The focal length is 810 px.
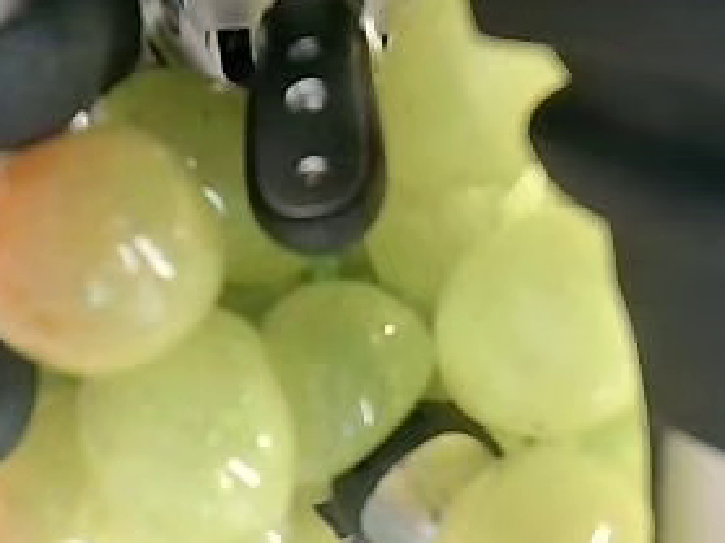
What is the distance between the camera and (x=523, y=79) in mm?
137

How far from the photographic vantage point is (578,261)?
125 millimetres

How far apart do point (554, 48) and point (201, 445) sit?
0.218ft

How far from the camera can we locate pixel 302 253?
0.115 meters

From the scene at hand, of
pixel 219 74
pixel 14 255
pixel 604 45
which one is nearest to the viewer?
pixel 604 45

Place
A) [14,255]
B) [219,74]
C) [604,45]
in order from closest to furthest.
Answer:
[604,45] < [14,255] < [219,74]

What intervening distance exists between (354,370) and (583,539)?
0.135 feet

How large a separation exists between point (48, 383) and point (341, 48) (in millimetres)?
60

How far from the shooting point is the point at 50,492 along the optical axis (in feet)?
0.338

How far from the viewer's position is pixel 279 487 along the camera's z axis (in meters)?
0.111

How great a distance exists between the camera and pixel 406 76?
14.1cm

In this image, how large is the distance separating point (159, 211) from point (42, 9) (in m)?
0.024

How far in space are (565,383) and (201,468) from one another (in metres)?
0.055

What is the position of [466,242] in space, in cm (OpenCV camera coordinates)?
(1.6, -0.4, 13.4)

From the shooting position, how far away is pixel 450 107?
139 millimetres

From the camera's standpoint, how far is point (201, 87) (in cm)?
12.1

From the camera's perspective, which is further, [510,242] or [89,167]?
[510,242]

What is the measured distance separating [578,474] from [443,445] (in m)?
0.021

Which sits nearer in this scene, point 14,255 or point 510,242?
point 14,255

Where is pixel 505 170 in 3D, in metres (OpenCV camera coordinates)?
(0.022, -0.015, 0.136)

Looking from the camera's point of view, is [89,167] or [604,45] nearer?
[604,45]

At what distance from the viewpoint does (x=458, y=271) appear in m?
0.134

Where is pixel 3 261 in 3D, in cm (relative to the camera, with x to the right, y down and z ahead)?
(-4.1, -0.1, 9.2)
